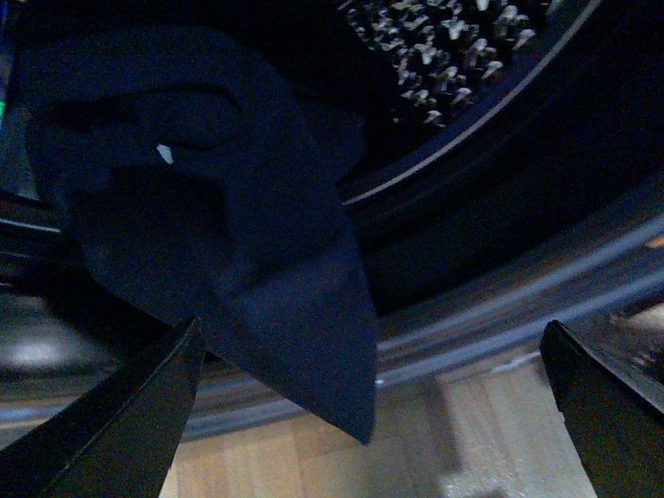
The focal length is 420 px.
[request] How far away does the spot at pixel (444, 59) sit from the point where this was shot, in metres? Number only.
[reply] 0.390
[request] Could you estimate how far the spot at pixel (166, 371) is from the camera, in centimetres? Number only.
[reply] 8.1
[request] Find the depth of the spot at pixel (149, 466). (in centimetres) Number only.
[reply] 7.9
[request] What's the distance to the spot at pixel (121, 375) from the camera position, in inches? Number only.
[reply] 3.1
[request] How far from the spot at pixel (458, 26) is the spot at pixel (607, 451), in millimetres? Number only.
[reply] 395
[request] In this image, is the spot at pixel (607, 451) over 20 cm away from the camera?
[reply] No
